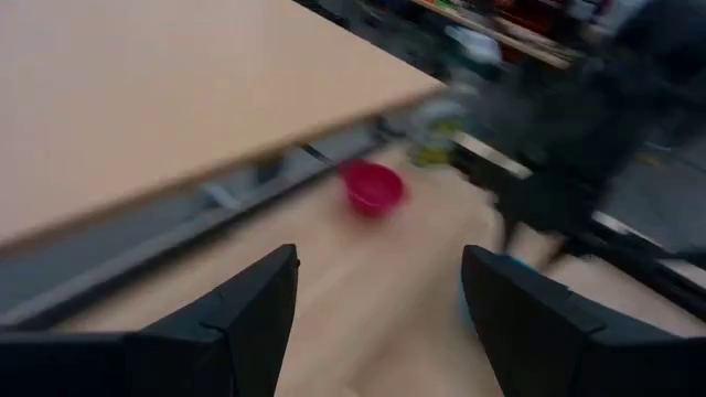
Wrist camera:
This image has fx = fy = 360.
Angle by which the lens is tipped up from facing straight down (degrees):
50
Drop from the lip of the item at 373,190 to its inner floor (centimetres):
3.7
